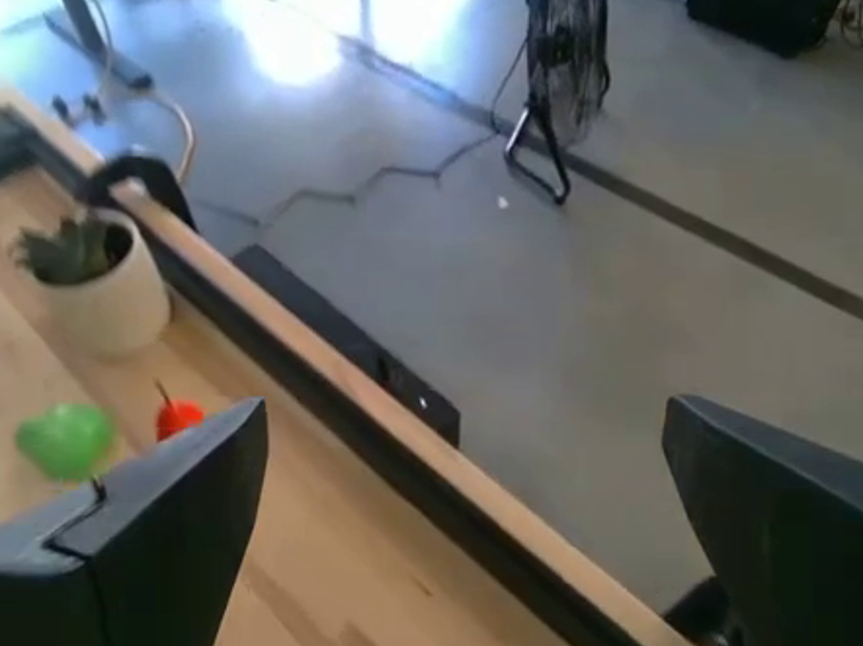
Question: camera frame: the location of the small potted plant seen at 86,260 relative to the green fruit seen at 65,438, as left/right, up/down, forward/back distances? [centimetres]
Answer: 0.1 centimeters right / 11.3 centimeters up / 2.4 centimeters forward.

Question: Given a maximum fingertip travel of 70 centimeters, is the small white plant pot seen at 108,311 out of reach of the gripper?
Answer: No.

